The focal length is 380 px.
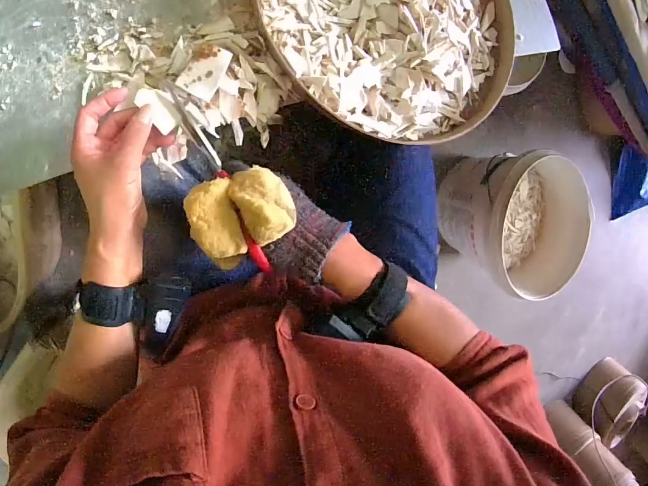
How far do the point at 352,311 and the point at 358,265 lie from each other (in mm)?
63

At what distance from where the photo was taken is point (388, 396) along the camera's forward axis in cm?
22.4

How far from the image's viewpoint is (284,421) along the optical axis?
0.712ft

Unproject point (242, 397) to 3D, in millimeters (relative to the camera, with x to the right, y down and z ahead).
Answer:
(-46, 99, 222)

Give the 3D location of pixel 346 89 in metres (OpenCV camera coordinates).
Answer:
(0.027, -0.140, 0.333)

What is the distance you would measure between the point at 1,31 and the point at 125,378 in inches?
16.65

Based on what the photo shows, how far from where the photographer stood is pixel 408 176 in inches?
16.40

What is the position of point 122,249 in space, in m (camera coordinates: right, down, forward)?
(-0.157, 0.008, 0.265)

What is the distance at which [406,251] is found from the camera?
1.353 ft

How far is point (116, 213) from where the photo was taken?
0.838 ft

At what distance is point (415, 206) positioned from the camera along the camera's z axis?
41.9cm

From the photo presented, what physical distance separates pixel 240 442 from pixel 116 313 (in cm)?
15.1

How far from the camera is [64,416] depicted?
0.749 ft

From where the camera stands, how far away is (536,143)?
935 millimetres

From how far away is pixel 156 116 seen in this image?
280mm
